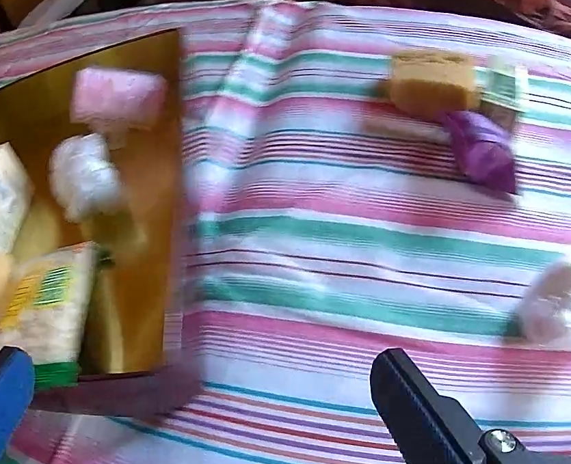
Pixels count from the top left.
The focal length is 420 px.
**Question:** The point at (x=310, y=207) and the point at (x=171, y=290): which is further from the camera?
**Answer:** the point at (x=310, y=207)

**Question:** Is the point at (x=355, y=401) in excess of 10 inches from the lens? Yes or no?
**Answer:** no

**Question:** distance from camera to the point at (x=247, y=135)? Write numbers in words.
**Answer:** twelve inches

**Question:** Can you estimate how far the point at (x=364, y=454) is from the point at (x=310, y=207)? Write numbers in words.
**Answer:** six inches

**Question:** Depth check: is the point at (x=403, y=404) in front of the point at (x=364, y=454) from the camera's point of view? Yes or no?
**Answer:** yes

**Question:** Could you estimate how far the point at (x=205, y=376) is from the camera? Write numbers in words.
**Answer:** eight inches

